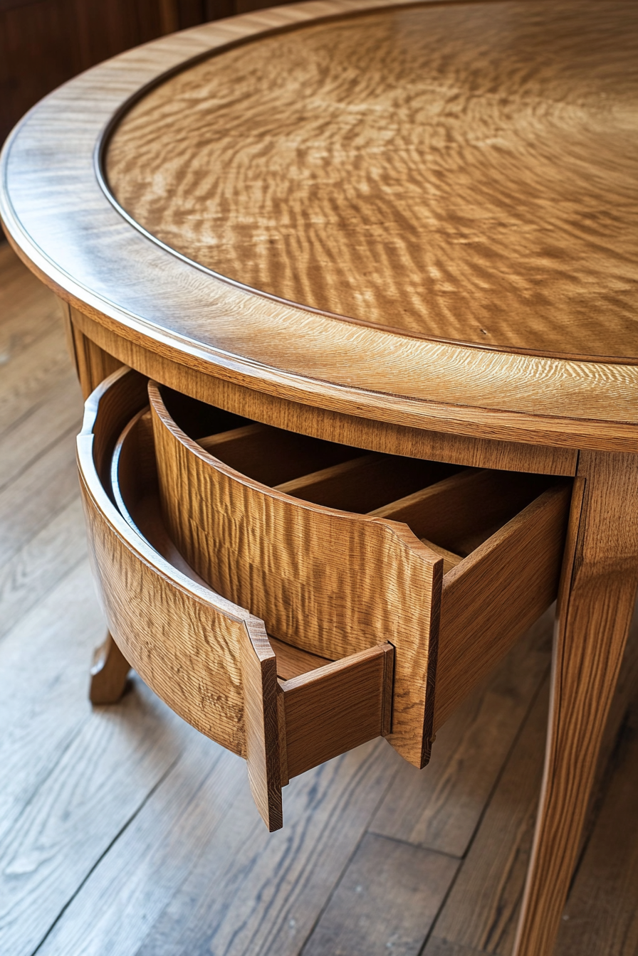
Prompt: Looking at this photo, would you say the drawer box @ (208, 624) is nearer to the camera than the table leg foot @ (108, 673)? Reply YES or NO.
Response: YES

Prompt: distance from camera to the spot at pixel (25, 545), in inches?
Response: 87.1

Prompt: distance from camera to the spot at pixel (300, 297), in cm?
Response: 124.9

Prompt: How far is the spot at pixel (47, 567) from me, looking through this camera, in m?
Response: 2.154

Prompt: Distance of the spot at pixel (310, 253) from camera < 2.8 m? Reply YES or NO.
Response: YES

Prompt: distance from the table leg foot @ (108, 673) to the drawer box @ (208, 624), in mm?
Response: 793

